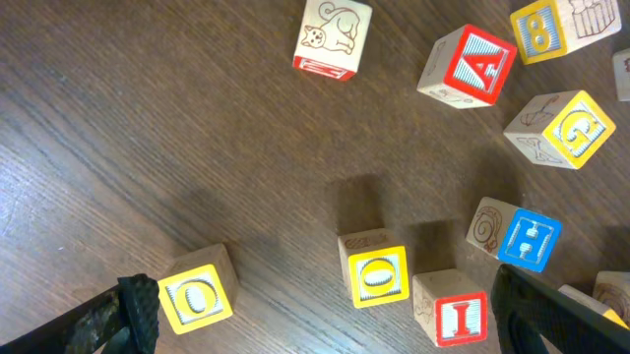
Q1. Please compare the spot at pixel (420, 232) and the cube at (472, 63) and say which is nearer to the camera.
A1. The cube at (472, 63), I think.

Q2. Please report the distance between the lens and the spot at pixel (577, 38).
A2. I'd estimate 16.2 cm.

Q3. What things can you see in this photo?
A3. Wooden toy blocks with letters, numbers and pictures on them, a dark wooden surface, and two black gripper fingers.

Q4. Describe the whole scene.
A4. Wooden toy blocks are scattered over a dark brown, wood-grained surface, mostly towards the right. Their visible faces have red, yellow or blue letters and numbers, or line drawings such as a cat. Black gripper fingers reach in from the lower left and lower right corners.

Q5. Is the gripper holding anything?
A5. No, it appears empty.

